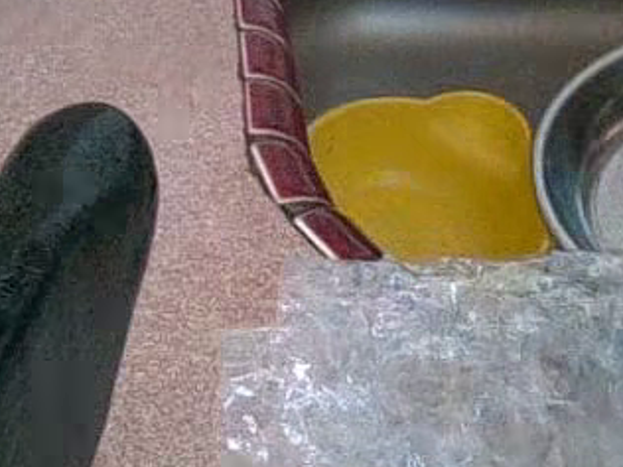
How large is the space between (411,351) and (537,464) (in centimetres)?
2.2

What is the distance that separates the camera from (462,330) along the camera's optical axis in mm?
115

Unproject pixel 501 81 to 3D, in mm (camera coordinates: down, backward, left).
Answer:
(-86, -442, -108)

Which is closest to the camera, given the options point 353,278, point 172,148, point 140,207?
point 140,207

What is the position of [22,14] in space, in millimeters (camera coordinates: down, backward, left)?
(-55, -200, 73)

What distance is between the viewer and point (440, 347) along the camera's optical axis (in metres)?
0.113

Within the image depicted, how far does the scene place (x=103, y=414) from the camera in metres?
0.092

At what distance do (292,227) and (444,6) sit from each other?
319mm

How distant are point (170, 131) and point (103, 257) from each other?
9.9 cm

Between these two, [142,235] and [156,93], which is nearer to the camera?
[142,235]

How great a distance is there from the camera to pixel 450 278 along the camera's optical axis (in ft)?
0.399

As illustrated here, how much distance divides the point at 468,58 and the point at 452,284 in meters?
0.352

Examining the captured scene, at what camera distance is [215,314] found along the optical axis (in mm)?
148

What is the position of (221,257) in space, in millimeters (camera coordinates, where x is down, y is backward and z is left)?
(4, -158, 17)

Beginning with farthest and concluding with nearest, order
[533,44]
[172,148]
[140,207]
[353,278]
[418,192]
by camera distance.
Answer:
1. [533,44]
2. [418,192]
3. [172,148]
4. [353,278]
5. [140,207]

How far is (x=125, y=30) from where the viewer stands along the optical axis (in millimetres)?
200

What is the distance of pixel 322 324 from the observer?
11.5 centimetres

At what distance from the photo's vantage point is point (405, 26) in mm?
441

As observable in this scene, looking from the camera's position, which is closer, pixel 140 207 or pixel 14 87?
pixel 140 207

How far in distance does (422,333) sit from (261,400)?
0.024 metres

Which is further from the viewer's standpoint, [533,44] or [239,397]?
[533,44]

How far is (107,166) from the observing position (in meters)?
0.089

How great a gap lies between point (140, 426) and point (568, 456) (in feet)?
0.219
